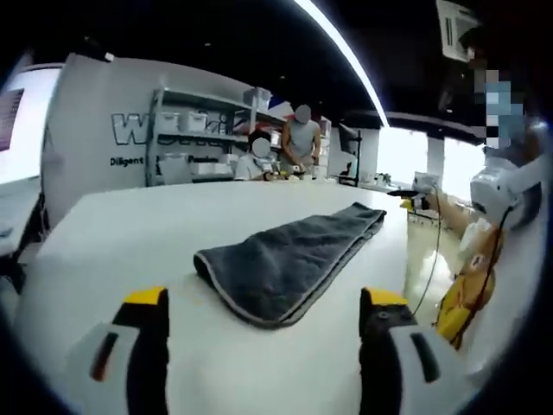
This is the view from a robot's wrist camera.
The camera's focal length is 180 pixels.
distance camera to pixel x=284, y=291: 0.6 ft.
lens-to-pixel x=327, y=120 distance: 16.2 ft.
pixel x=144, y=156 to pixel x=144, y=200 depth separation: 4.7 ft.
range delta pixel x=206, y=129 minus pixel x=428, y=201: 7.3 ft.
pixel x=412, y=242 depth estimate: 8.0 ft.
